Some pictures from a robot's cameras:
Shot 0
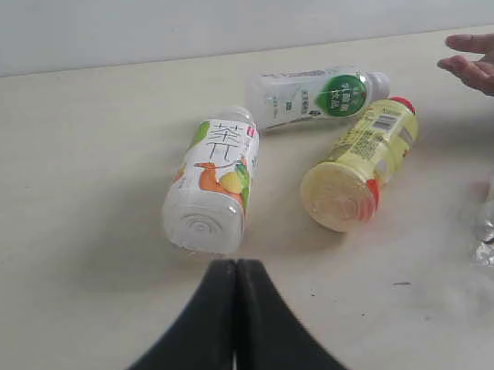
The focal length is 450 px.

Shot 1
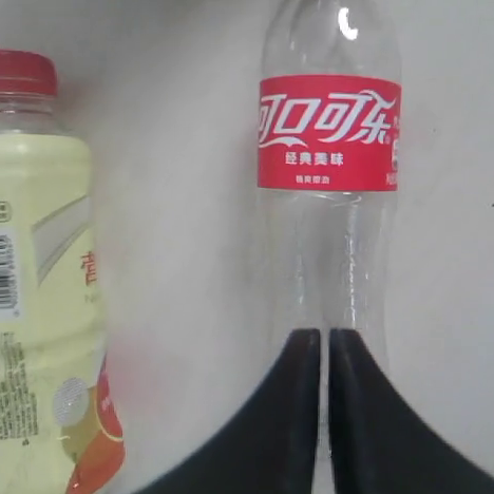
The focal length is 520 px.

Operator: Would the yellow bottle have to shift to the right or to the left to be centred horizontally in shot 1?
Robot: right
